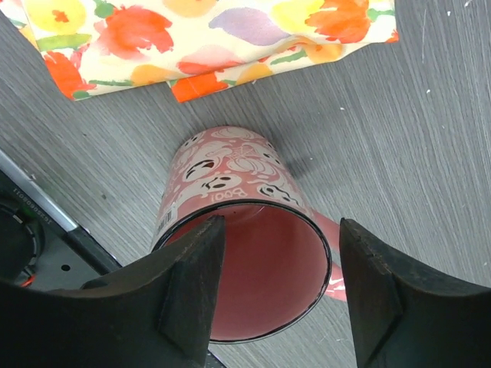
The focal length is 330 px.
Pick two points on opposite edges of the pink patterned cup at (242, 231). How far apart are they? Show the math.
Physical span ≈ 13.1 cm
Edge pixels: (185, 142), (298, 319)
Apparent span = √((298 - 185)² + (319 - 142)²) = 210 px
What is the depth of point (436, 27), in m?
0.241
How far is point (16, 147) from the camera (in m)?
0.216
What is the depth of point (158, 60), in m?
0.181
